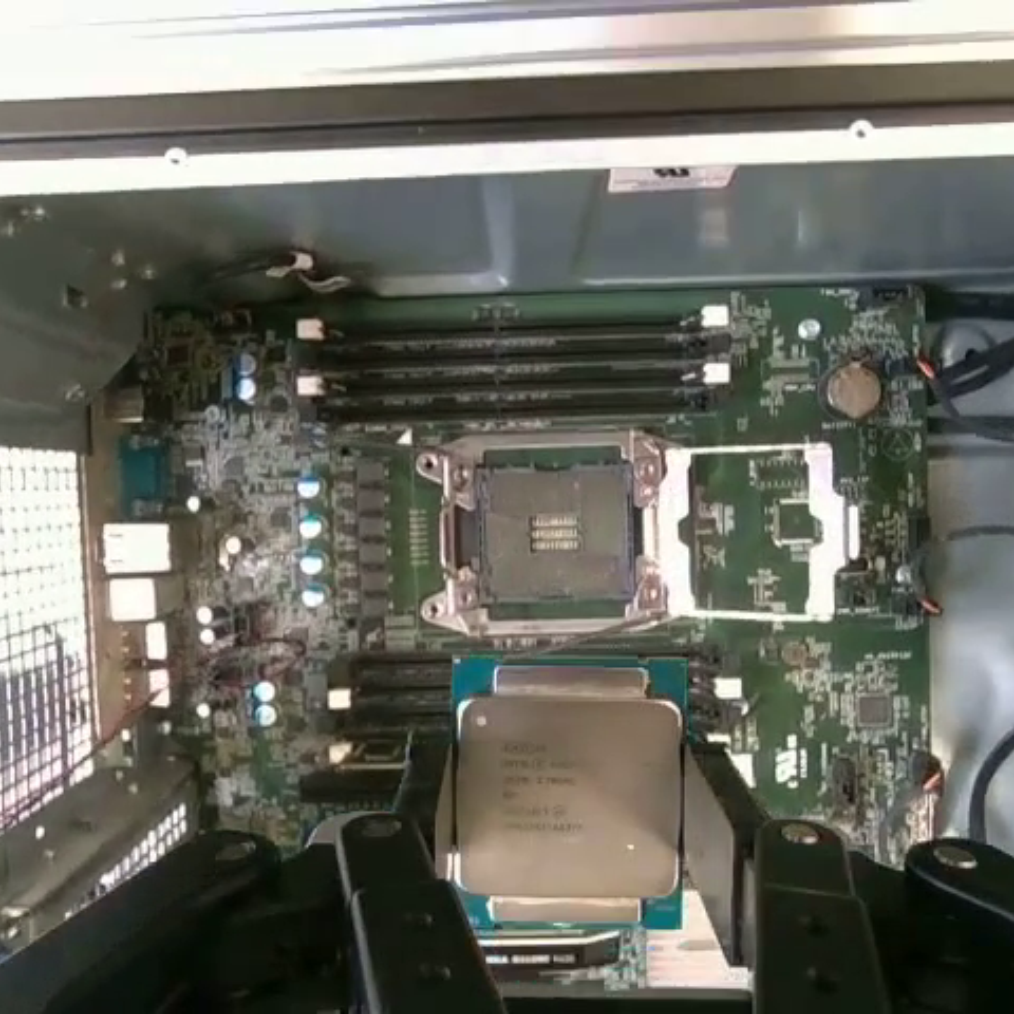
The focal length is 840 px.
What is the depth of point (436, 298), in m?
0.32
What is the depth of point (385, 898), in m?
0.09
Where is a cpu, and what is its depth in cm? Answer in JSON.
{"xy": [567, 795], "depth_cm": 15.9}
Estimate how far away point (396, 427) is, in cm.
31.9
